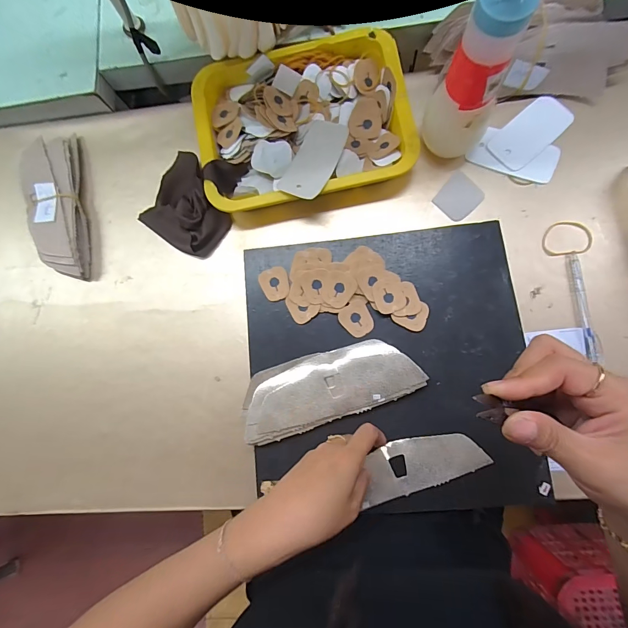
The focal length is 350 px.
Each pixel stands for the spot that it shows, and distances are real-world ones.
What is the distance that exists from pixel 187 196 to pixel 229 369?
0.738 feet

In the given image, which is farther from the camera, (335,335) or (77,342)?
(77,342)

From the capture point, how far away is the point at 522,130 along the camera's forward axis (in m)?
0.429

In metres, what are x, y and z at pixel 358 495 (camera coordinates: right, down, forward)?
(0.039, 0.161, 0.311)

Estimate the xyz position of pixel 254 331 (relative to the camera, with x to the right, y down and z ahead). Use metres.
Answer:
(-0.070, 0.021, 0.413)

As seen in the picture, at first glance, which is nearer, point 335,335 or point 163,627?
point 163,627

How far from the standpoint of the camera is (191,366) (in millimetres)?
431

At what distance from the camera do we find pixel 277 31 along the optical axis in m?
0.437

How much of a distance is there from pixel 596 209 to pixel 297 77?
1.277 ft

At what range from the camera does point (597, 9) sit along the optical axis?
40.6cm

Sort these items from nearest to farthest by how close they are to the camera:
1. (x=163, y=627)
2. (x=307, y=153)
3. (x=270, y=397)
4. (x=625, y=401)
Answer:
(x=625, y=401)
(x=163, y=627)
(x=270, y=397)
(x=307, y=153)

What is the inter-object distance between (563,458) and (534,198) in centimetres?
33.9

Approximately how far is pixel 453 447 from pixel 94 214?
0.532 meters

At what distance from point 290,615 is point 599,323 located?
0.417 m

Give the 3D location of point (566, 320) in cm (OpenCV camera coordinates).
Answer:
(28.4, 0.7, 39.5)

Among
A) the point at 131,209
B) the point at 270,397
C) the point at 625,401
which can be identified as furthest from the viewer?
the point at 131,209

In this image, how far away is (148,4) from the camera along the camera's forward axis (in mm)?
475

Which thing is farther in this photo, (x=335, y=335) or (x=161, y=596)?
(x=335, y=335)

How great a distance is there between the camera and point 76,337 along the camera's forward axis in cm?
45.7

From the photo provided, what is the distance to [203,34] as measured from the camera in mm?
402

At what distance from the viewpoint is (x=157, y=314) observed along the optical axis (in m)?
0.449

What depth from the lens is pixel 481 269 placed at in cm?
39.5

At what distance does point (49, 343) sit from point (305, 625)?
1.468 ft
